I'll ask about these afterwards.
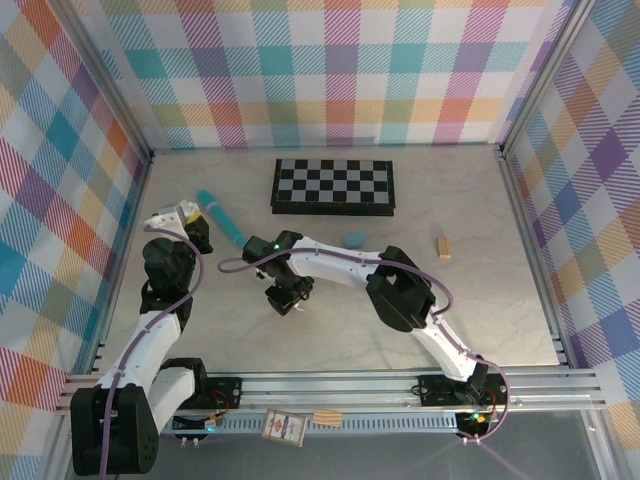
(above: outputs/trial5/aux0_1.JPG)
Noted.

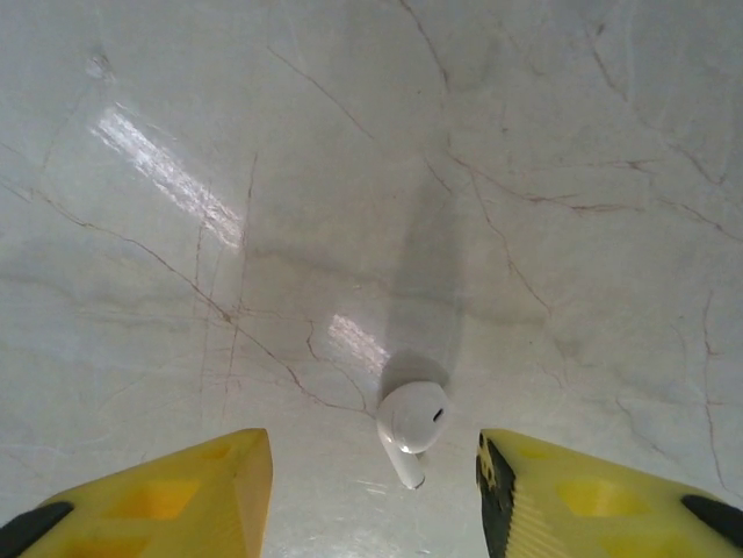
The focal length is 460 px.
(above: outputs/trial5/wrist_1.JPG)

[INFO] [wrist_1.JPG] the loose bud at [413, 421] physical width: 16 mm
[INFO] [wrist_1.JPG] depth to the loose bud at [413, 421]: 112 mm
